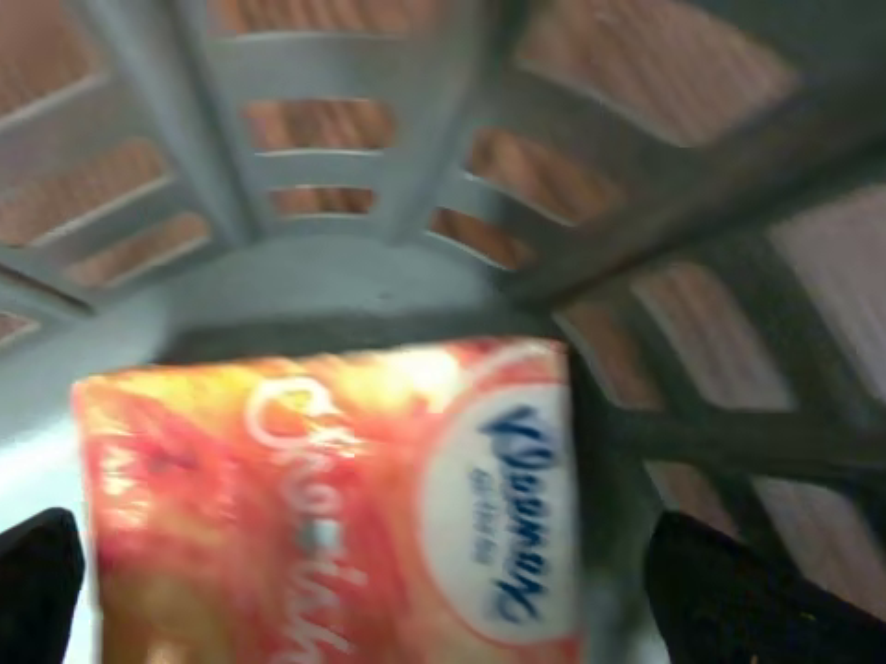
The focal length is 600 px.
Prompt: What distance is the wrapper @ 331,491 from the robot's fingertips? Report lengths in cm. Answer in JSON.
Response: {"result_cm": 1.3}

